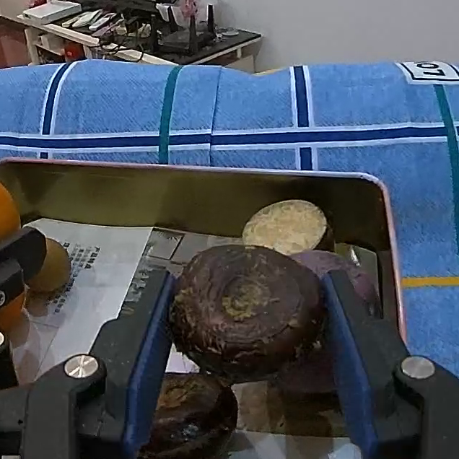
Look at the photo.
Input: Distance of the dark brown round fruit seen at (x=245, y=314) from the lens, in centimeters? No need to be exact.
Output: Approx. 10 cm.
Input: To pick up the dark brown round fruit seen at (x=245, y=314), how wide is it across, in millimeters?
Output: Approx. 37 mm.
